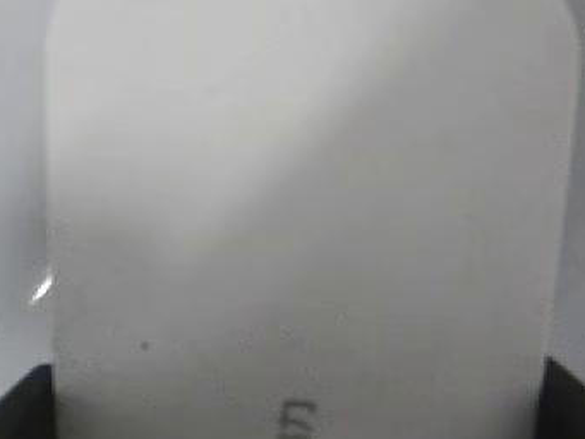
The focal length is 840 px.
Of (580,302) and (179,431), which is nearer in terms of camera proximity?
(179,431)

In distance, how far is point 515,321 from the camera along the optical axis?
107mm

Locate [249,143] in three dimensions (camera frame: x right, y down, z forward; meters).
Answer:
(-0.005, -0.010, 0.106)

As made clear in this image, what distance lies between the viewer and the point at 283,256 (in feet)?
0.353

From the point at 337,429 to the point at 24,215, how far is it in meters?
0.067

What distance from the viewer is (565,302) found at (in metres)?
0.138

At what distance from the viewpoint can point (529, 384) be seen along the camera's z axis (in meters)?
0.105

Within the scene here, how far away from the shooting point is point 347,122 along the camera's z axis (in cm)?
10.5

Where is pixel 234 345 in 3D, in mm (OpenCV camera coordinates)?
(-8, 16, 109)

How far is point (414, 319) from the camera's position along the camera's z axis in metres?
0.108

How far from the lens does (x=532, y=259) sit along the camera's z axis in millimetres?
106

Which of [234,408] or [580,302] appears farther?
[580,302]

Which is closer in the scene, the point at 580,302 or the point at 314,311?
the point at 314,311

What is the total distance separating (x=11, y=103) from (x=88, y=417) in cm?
5.6

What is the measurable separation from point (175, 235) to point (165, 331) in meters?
0.013

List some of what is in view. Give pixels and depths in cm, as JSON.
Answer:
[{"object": "eraser", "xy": [304, 203], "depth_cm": 10.7}]

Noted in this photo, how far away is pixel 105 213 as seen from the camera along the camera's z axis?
107 mm

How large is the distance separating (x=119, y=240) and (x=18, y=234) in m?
0.045
